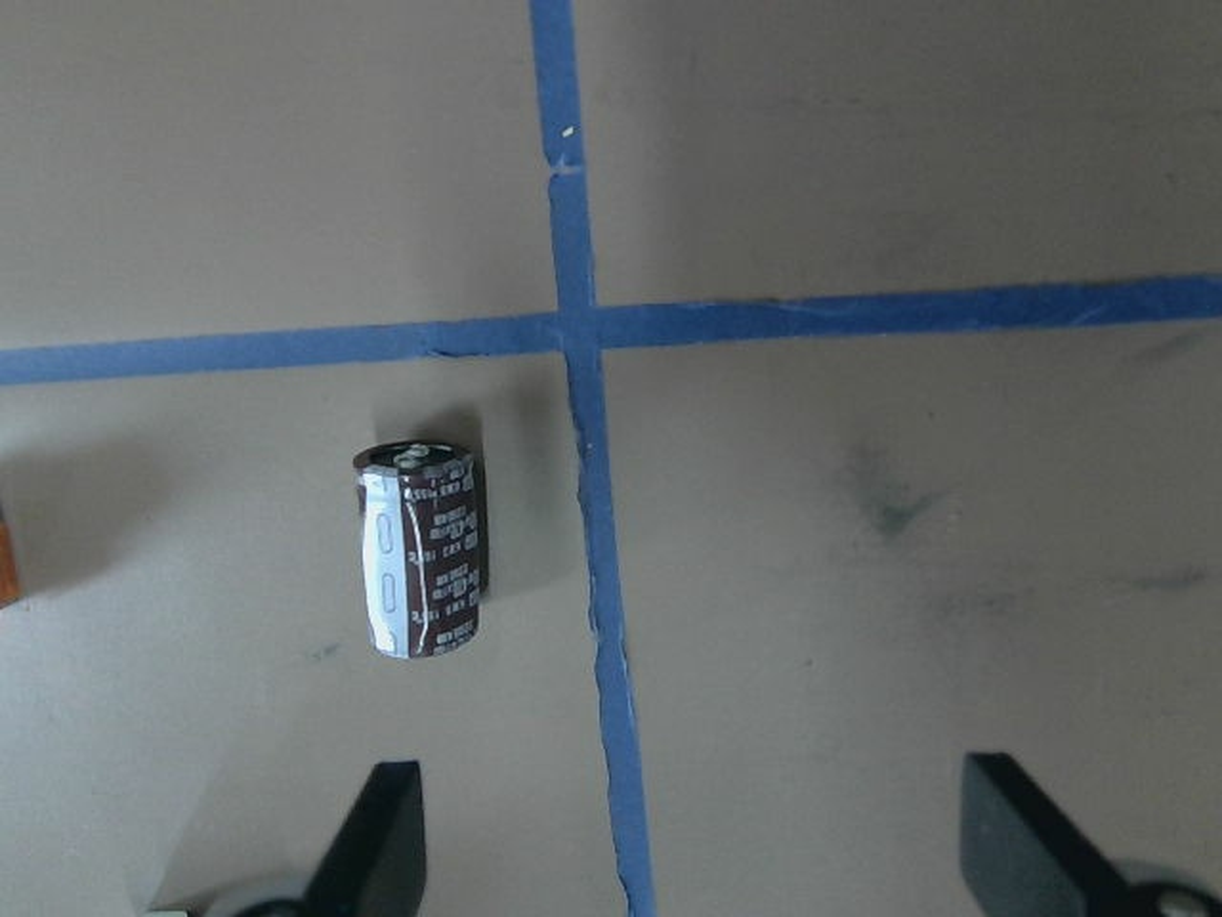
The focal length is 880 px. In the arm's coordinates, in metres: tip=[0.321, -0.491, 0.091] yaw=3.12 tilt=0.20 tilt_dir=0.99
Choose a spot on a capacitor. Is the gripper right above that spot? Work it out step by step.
Capacitor: pixel (422, 533)
Spot straight below the gripper: (695, 582)
Error right in the image ≈ -0.067 m
Error up in the image ≈ 0.024 m
Image right, in the arm's axes = (cos(yaw), sin(yaw)) = (cos(3.12), sin(3.12)) = (-1.000, 0.022)
Image up, in the arm's axes = (-sin(yaw), cos(yaw)) = (-0.022, -1.000)
Move = error right × image right + error up × image up = -0.067 × (-1.000, 0.022) + 0.024 × (-0.022, -1.000) = (0.066, -0.025) m
Goal = tip + move = (0.321, -0.491) + (0.066, -0.025) = (0.387, -0.516) m
Distance to move = √(0.066² + (-0.025)²) = 0.071 m
Lined up (within 0.02 m)? 0.071 ≥ 0.02, so no
